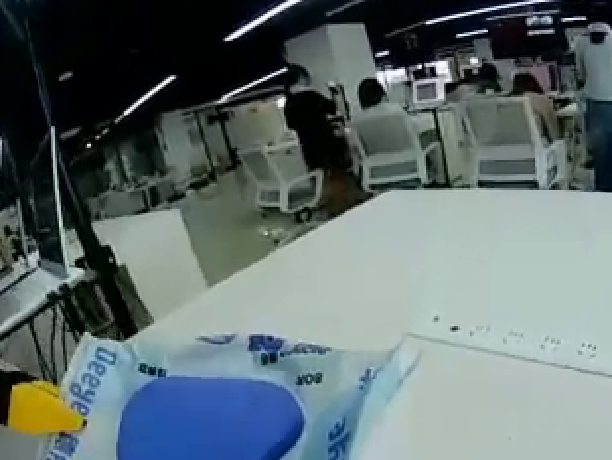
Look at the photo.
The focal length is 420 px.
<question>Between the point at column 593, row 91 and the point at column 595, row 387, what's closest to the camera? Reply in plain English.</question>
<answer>Of the point at column 593, row 91 and the point at column 595, row 387, the shallower in depth is the point at column 595, row 387.</answer>
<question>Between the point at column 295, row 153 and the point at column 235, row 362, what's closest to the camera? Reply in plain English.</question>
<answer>Of the point at column 295, row 153 and the point at column 235, row 362, the shallower in depth is the point at column 235, row 362.</answer>
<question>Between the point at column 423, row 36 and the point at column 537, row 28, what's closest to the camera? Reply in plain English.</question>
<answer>Of the point at column 423, row 36 and the point at column 537, row 28, the shallower in depth is the point at column 537, row 28.</answer>
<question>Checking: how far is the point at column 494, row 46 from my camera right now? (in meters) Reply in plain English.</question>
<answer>From the viewpoint of this photo, the point at column 494, row 46 is 2.89 metres away.</answer>
